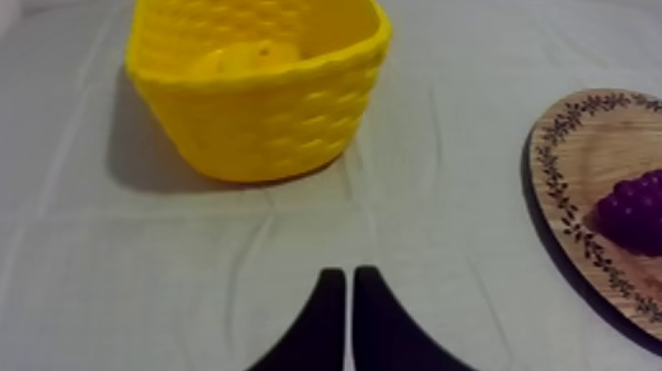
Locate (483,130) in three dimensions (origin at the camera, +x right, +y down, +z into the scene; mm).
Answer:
(140, -51, 439)

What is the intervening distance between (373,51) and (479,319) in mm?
192

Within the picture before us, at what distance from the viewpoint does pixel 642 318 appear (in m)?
0.287

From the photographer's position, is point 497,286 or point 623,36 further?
point 623,36

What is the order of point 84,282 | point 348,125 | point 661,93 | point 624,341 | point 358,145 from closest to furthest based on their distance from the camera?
point 624,341 → point 84,282 → point 348,125 → point 358,145 → point 661,93

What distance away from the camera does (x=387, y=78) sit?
1.627ft

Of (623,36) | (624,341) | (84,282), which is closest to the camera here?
(624,341)

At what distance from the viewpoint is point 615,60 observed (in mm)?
552

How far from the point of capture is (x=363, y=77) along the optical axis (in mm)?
338

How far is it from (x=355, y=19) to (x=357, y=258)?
196mm

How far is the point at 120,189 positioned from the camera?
15.11 inches

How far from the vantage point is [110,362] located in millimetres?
278

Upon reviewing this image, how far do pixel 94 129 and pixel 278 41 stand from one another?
0.690 ft

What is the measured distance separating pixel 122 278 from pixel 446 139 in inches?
11.49

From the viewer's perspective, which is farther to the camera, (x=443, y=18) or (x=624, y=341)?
(x=443, y=18)

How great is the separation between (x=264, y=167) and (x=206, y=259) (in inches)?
3.18

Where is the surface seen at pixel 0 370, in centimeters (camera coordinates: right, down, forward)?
(-22.9, 12.6, 26.6)

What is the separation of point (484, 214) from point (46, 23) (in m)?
0.645

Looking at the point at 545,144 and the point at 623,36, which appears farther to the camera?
the point at 623,36

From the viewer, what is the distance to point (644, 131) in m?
0.444

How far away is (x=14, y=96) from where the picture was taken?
19.02 inches

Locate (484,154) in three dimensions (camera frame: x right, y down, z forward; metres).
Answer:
(0.134, -0.027, 0.416)

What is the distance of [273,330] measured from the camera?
0.299m
